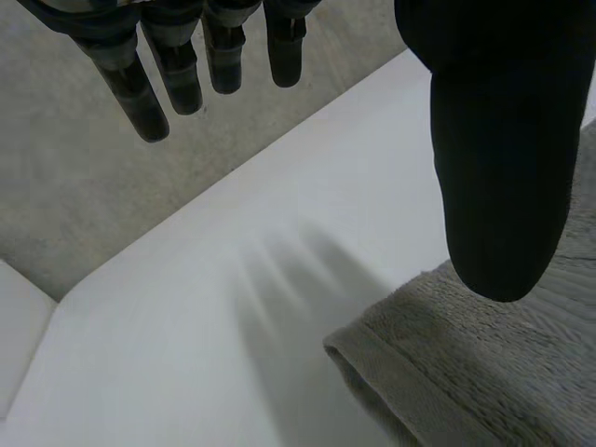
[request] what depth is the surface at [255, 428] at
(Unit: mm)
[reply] The camera is 222 mm from the surface at [255, 428].
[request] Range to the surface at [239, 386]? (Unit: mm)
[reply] Close to 256 mm.
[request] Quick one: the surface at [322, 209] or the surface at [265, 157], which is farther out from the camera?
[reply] Looks like the surface at [265, 157].
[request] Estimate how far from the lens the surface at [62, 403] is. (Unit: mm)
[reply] It's roughly 337 mm from the lens.
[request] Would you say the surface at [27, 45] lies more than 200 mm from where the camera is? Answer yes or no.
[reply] yes
